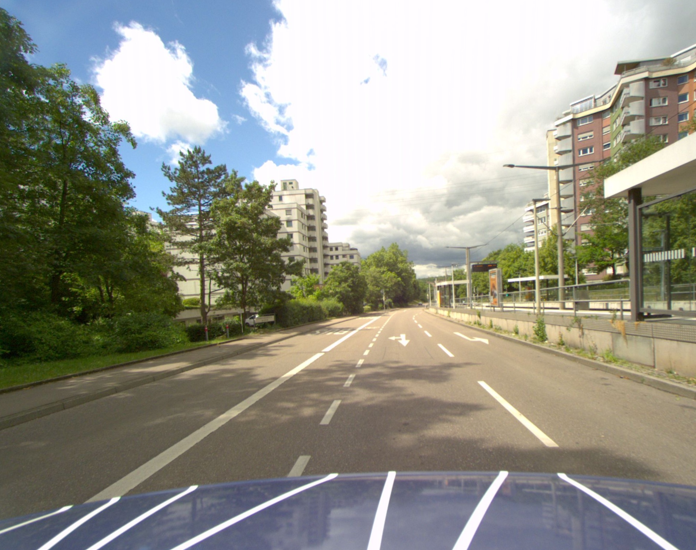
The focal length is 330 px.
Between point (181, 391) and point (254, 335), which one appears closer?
point (181, 391)

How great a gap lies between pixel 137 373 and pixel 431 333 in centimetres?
1263

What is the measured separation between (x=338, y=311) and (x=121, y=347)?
87.2 feet

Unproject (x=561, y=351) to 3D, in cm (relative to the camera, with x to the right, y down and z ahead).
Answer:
(620, 218, 865)

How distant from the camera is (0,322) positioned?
14517mm

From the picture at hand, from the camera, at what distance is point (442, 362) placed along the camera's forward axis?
8744 mm

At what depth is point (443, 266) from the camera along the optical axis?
77.7 metres

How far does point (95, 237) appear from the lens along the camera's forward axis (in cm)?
1646

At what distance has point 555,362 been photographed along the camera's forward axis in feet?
25.7

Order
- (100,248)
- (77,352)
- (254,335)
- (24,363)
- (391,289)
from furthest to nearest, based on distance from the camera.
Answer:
(391,289)
(254,335)
(100,248)
(77,352)
(24,363)

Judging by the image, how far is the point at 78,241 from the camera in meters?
16.9

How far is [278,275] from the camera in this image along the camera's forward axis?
22721 millimetres

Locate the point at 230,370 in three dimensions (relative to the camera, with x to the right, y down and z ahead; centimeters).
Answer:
(-314, 267, 946)

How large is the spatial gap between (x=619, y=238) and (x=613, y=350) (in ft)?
142

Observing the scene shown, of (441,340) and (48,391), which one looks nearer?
(48,391)

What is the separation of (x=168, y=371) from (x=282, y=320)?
46.1 feet

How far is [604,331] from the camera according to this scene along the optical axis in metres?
6.85

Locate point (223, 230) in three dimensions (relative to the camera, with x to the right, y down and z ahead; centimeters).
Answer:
(-635, -225, 1886)

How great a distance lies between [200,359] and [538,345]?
1100 centimetres

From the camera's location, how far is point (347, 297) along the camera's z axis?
43872mm

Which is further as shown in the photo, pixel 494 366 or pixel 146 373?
pixel 146 373

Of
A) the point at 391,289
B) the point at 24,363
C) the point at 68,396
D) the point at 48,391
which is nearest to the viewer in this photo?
the point at 68,396

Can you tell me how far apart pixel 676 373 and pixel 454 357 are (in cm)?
517
